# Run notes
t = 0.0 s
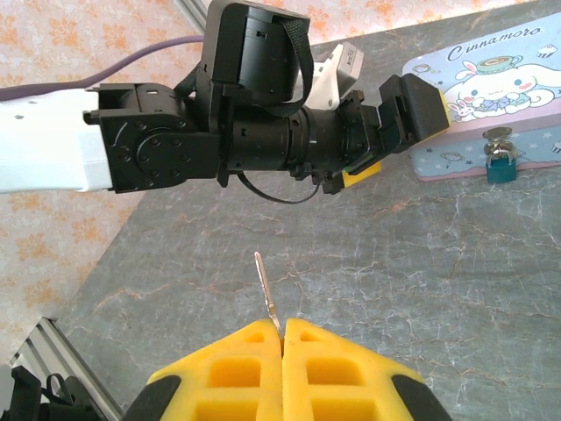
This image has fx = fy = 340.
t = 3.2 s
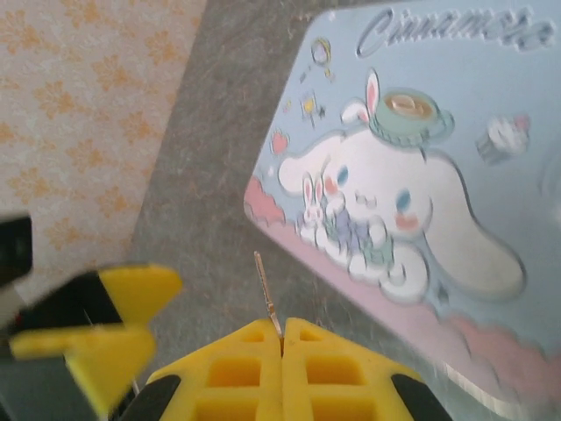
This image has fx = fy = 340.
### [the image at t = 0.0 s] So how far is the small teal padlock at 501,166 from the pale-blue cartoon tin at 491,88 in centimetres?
7.4 cm

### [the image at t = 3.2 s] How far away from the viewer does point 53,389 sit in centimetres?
15.1 cm

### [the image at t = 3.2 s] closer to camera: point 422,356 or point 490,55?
Point 490,55

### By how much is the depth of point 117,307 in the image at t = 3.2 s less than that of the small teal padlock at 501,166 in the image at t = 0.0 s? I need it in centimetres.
6.0 cm

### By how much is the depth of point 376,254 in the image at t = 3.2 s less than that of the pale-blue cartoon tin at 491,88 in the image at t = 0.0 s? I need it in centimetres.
18.2 cm

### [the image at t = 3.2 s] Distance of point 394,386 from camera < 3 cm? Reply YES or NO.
NO

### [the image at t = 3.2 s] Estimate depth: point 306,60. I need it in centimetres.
19.7 cm

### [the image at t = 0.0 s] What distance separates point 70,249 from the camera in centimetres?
68.9 cm

